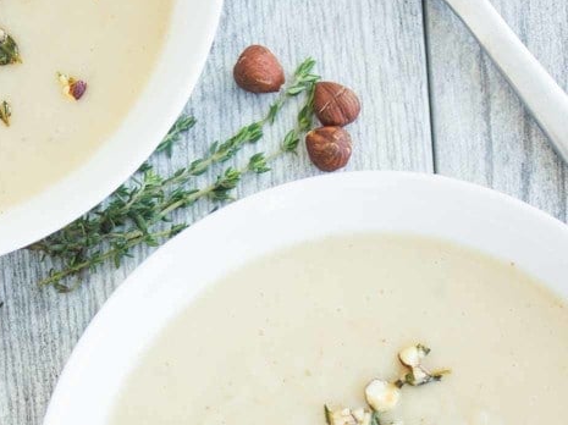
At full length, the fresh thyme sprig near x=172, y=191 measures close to 0.100 m.
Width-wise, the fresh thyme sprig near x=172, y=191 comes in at 0.023 m.
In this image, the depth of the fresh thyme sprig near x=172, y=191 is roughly 0.517 m.
